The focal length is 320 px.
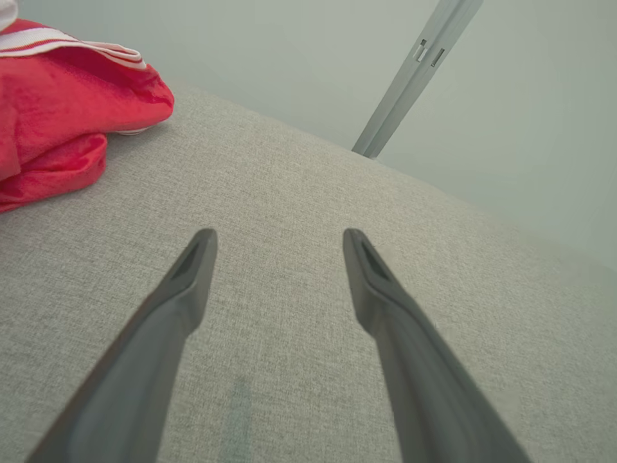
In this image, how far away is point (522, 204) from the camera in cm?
86.2

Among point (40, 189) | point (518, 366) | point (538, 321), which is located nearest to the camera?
point (40, 189)

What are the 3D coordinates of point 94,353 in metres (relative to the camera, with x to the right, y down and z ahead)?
(-0.102, 0.059, 0.139)

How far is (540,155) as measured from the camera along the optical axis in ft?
2.53

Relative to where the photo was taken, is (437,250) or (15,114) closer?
(15,114)

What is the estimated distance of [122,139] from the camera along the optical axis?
0.787 feet

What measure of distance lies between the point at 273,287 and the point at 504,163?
2.561 ft

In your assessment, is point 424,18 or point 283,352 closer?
point 283,352

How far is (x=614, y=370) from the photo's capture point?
31.8cm

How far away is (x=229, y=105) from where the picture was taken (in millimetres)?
372

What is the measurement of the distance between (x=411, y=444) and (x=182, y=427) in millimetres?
119

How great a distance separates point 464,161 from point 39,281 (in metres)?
0.84

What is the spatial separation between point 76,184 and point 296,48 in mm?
556

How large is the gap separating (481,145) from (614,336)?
0.51 meters

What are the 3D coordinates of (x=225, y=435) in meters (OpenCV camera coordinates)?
(-0.039, 0.096, 0.145)

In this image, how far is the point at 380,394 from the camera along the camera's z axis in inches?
7.57

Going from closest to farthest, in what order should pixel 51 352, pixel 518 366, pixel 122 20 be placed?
pixel 51 352, pixel 518 366, pixel 122 20

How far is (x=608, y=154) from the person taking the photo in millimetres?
763

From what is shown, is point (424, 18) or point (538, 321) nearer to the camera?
point (538, 321)

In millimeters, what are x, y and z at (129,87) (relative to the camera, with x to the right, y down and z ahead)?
(-141, -114, 227)

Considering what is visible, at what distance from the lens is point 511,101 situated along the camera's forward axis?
27.12 inches

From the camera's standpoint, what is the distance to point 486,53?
62.6 cm
